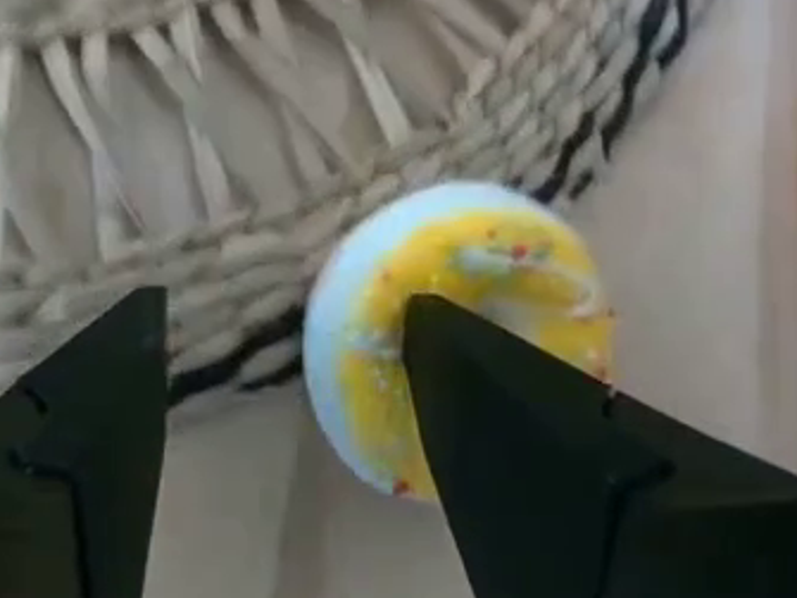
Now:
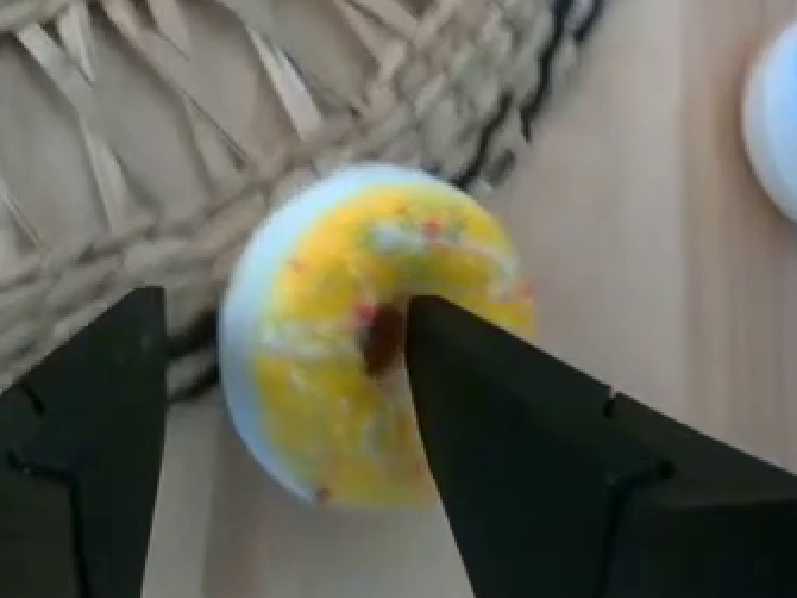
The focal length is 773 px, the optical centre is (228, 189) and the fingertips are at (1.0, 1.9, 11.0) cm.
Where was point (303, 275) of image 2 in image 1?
[391, 283]
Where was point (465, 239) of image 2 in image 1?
[549, 262]
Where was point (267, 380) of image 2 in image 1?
[349, 374]
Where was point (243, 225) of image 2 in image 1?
[334, 226]
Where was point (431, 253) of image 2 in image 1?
[516, 275]
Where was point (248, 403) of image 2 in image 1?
[330, 396]
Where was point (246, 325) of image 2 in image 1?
[332, 320]
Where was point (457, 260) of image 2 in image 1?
[541, 283]
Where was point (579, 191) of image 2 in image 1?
[658, 213]
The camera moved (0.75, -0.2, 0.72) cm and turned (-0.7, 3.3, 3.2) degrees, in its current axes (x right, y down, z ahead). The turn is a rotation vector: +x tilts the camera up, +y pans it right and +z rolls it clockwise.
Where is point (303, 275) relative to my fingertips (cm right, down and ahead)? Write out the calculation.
Same point in image 1: (391, 283)
Lens distortion: small
Without the rotation = (391, 283) rotated by (0.7, -3.3, -3.2) degrees = (349, 265)
Shift in x = 349 - 303 = 46 px
Pixels from centre = 349 - 228 = 121 px
Depth = (focal length * move right - pixels from centre * move ahead) / shift = (773 * 0.75 - 121 * 0.72) / 46 = (579.75 - 87.12) / 46 = 492.63 / 46 = 10.7 cm
Right of the camera = (x - centre x) * depth / focal length = (303 - 228) * 10.7 / 773 = 1.0 cm
Down from the camera = (y - centre y) * depth / focal length = (275 - 189) * 10.7 / 773 = 1.2 cm
From the fingertips = (right, down, depth) - fingertips = (1.0, 1.2, 10.7) - (1.0, 1.9, 11.0) = (0.0, -0.7, -0.3) cm
Between the fingers? yes
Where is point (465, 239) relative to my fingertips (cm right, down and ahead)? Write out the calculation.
Same point in image 1: (549, 262)
Lens distortion: small
Without the rotation = (549, 262) rotated by (0.7, -3.3, -3.2) degrees = (501, 235)
Shift in x = 501 - 465 = 36 px
Pixels from centre = 501 - 228 = 273 px
Depth = (focal length * move right - pixels from centre * move ahead) / shift = (773 * 0.75 - 273 * 0.72) / 36 = (579.75 - 196.56) / 36 = 383.19 / 36 = 10.6 cm
Right of the camera = (x - centre x) * depth / focal length = (465 - 228) * 10.6 / 773 = 3.2 cm
Down from the camera = (y - centre y) * depth / focal length = (239 - 189) * 10.6 / 773 = 0.7 cm
From the fingertips = (right, down, depth) - fingertips = (3.2, 0.7, 10.6) - (1.0, 1.9, 11.0) = (2.2, -1.2, -0.4) cm
Between the fingers? maybe
